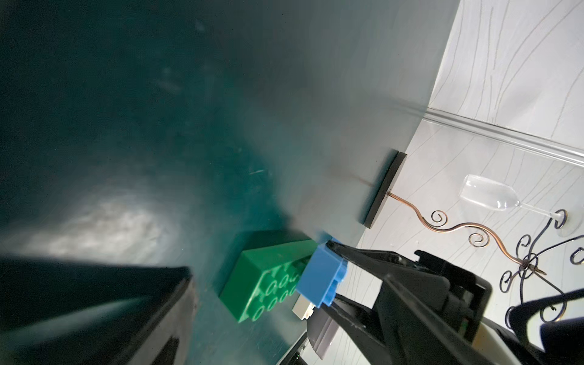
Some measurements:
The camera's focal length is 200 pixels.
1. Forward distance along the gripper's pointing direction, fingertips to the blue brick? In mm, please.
35
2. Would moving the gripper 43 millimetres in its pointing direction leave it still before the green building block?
No.
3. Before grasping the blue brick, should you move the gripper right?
Yes.
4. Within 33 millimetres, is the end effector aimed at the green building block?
Yes.
